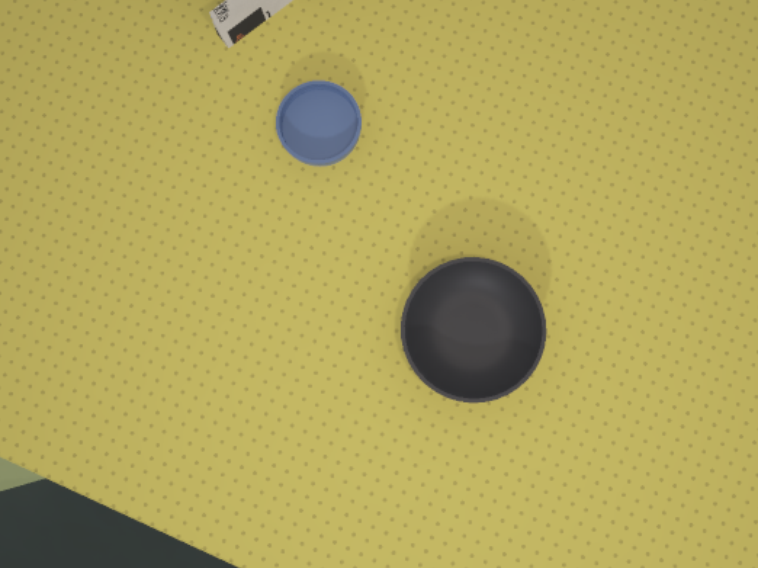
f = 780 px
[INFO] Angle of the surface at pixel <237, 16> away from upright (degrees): 0
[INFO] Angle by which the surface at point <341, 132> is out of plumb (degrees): 90
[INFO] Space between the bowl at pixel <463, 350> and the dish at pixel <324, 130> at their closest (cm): 11
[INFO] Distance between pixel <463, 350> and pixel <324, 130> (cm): 20
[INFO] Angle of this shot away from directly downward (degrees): 7
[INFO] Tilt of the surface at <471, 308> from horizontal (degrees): 0
